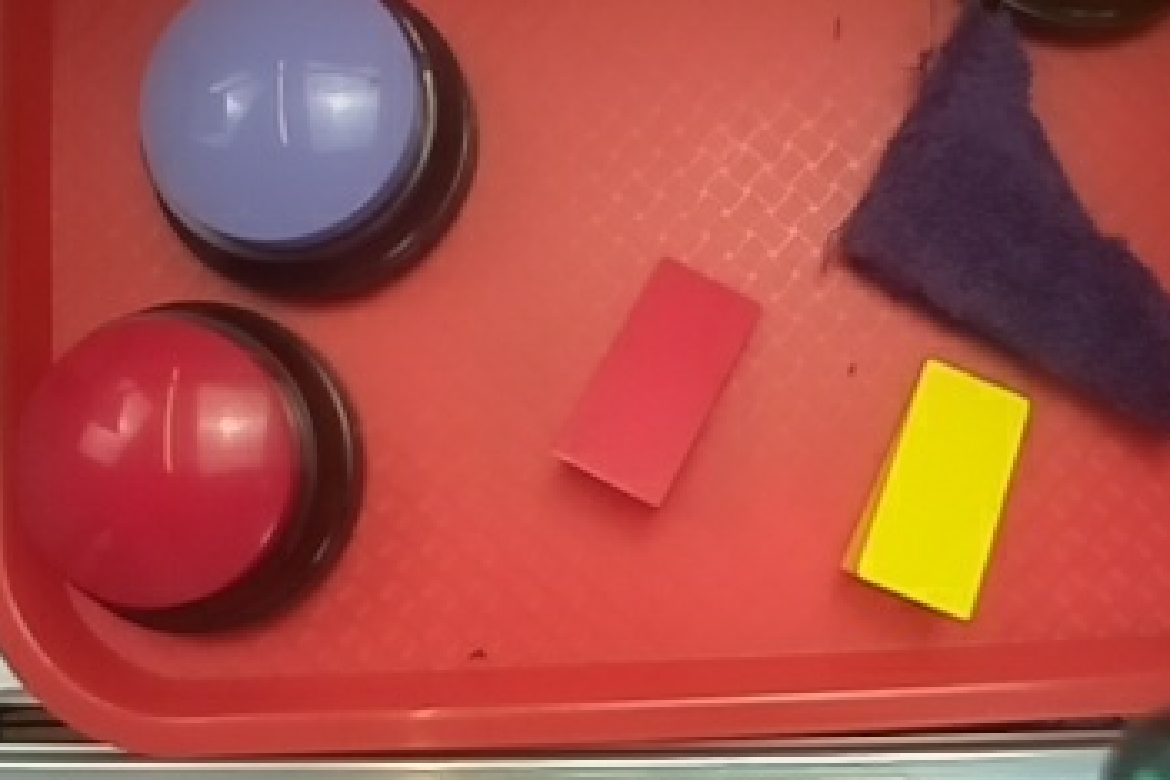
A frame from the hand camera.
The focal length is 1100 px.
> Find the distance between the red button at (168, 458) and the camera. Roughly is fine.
Approximately 26 centimetres.
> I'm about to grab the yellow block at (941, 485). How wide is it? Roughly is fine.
Approximately 3 centimetres.
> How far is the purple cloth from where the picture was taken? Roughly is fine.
Approximately 28 centimetres.
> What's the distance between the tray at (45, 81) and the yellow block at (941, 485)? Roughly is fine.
Approximately 27 centimetres.
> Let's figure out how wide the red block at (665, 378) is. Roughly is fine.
Approximately 3 centimetres.
